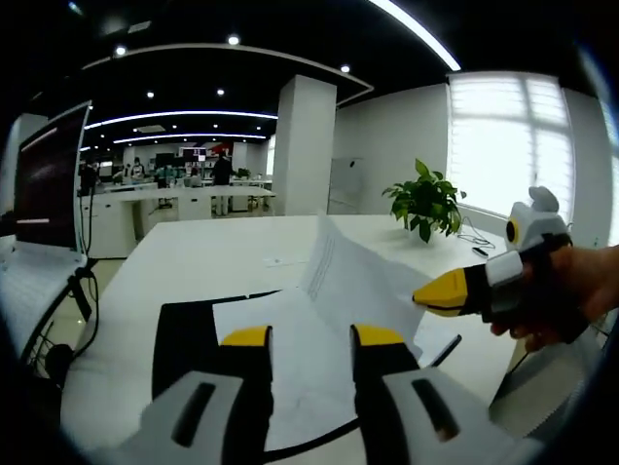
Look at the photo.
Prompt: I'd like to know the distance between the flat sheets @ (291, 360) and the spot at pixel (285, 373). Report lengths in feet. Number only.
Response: 0.1

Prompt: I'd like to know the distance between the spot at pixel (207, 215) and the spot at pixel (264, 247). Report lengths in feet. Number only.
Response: 5.8

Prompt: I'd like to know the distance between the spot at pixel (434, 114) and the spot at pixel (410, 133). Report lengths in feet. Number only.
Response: 1.6

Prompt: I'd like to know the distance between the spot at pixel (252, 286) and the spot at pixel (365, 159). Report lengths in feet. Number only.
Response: 11.0

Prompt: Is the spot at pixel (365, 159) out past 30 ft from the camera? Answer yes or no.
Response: No

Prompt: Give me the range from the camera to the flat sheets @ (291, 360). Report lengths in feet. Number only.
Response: 0.8

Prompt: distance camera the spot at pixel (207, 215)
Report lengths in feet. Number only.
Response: 7.0

